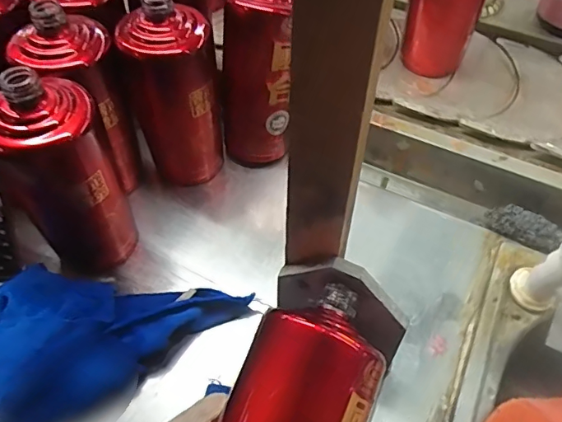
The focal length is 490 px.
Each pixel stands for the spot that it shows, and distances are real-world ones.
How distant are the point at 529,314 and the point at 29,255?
45.5 cm

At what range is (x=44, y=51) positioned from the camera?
38.6 centimetres

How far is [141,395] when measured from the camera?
39.6 cm

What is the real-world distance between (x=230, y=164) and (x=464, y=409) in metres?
0.333

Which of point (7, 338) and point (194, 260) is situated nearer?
point (7, 338)

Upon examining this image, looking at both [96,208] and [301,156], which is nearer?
[301,156]

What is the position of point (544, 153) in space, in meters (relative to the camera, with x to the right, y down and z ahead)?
(0.274, -0.060, 0.511)

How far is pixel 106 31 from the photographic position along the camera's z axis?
41.8cm

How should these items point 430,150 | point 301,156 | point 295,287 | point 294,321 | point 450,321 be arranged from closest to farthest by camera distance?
point 301,156, point 294,321, point 295,287, point 450,321, point 430,150

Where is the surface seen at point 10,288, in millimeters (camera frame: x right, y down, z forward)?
(-221, 63, 407)

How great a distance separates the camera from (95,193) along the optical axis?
1.257 feet

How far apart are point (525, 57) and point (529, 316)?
32.5 centimetres

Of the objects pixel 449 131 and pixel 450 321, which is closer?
pixel 450 321

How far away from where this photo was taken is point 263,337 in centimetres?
31.4

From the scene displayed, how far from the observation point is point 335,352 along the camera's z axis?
29.1 cm

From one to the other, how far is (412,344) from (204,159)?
27.1cm

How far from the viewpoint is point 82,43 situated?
39.7 cm

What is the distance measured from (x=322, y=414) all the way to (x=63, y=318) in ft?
0.733

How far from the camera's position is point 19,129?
34.1cm

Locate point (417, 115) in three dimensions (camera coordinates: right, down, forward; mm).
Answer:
(153, -106, 551)

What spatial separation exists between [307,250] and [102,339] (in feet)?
0.604

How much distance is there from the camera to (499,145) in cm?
52.5

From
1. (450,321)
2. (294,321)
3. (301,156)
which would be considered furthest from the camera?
(450,321)
